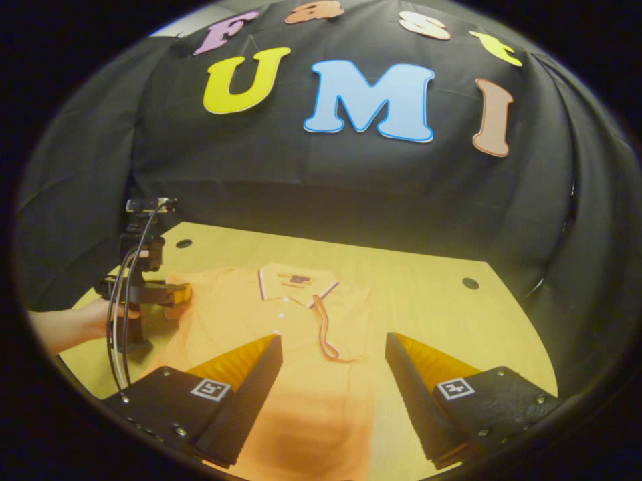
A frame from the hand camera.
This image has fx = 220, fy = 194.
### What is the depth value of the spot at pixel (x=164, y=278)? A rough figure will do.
16 in

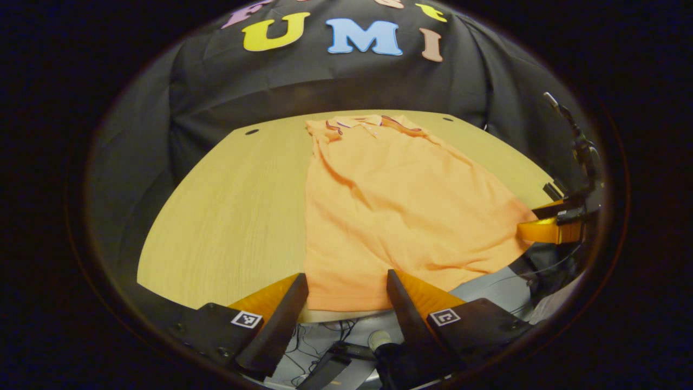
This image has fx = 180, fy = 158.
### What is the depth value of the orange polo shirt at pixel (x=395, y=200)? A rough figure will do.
9 in

